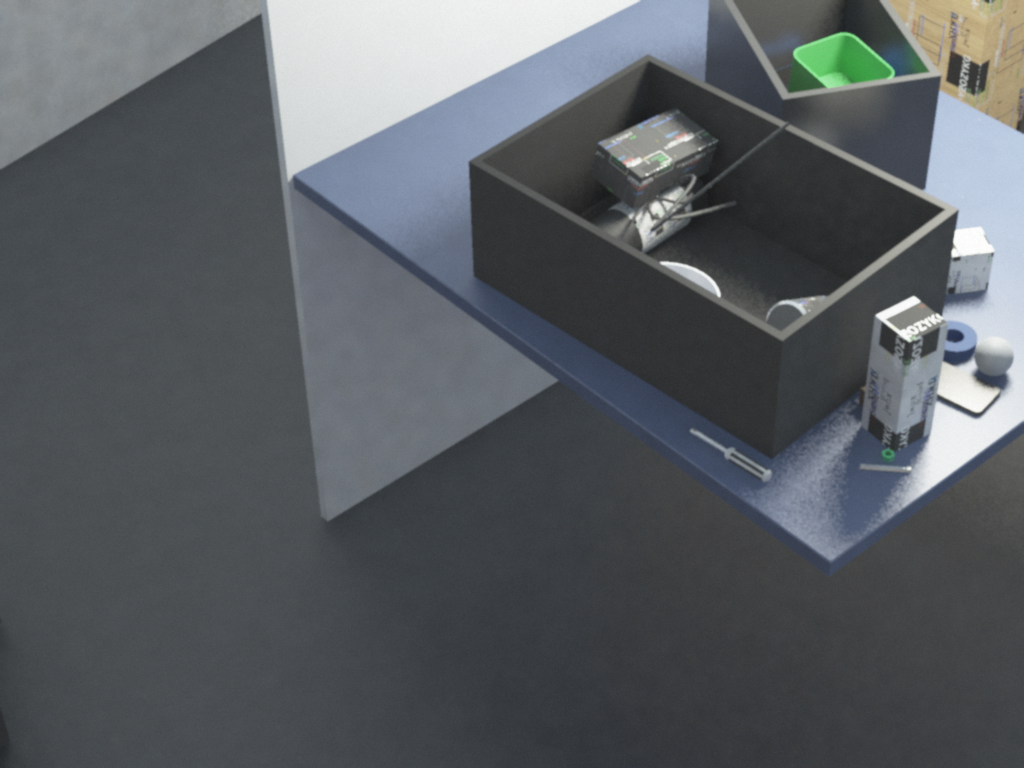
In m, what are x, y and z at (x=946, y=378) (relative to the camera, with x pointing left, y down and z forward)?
(-0.634, -0.008, 2.976)

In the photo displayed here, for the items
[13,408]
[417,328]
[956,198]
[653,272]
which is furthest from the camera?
[13,408]

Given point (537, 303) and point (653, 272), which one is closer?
point (653, 272)

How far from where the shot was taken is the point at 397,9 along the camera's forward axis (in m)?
3.373

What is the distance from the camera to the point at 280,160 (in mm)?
3388

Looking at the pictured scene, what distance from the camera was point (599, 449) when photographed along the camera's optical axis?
13.370 feet

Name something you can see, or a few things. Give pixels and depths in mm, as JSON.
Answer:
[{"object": "box", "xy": [653, 157], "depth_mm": 3132}]

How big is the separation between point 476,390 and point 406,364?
23.7 cm

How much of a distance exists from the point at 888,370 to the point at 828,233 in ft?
1.294

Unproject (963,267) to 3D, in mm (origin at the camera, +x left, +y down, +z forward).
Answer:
(-686, -177, 3100)

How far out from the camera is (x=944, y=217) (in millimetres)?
2916

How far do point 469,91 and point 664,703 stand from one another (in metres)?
1.129

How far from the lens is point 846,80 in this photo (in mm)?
3402

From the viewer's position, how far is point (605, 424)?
13.548 feet

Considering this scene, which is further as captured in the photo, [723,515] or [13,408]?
[13,408]

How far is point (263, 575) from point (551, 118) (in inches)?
46.27

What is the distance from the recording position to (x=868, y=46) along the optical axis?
11.297ft

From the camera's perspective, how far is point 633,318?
9.645ft
